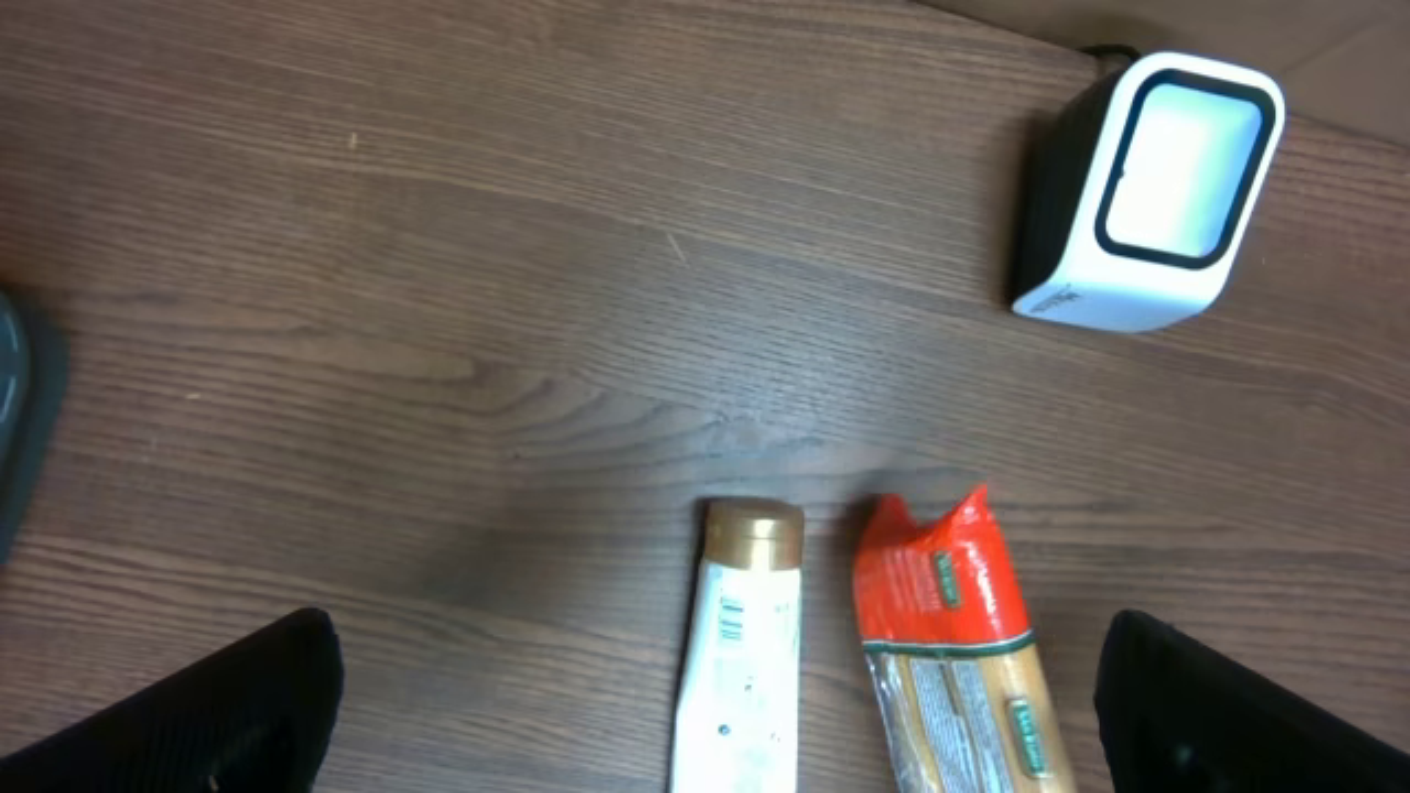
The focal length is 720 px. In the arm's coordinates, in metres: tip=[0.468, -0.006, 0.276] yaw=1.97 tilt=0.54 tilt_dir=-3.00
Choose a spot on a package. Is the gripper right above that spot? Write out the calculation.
Package: pixel (941, 615)
Where the gripper would land: (621, 497)
Offset right in the image ≈ 0.142 m
Offset up in the image ≈ -0.048 m
Image right, in the arm's axes = (cos(yaw), sin(yaw)) = (cos(1.97), sin(1.97)) = (-0.389, 0.921)
Image up, in the arm's axes = (-sin(yaw), cos(yaw)) = (-0.921, -0.389)
Move = offset right × image right + offset up × image up = 0.142 × (-0.389, 0.921) + (-0.048) × (-0.921, -0.389) = (-0.011, 0.149) m
Target = tip + move = (0.468, -0.006) + (-0.011, 0.149) = (0.457, 0.143) m
Length of the move = √((-0.011)² + 0.149²) = 0.149 m
Lined up (within 0.02 m)? 0.149 ≥ 0.02, so no
